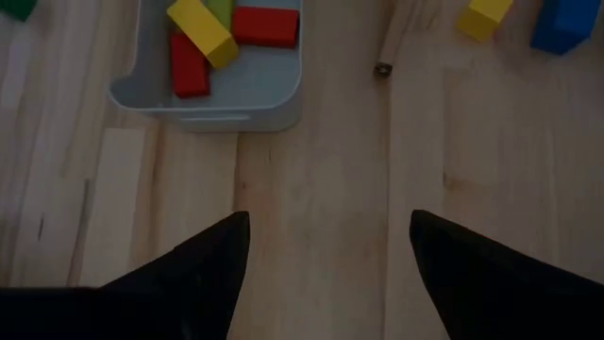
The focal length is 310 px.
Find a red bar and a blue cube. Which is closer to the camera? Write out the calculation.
Red bar: pixel (265, 26), depth ≈ 27.8 cm
Blue cube: pixel (567, 15), depth ≈ 24.8 cm
Compare the depths: 24.8 < 27.8
Answer: blue cube
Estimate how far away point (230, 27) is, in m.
0.28
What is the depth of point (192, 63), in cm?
27.7
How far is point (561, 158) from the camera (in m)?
0.26
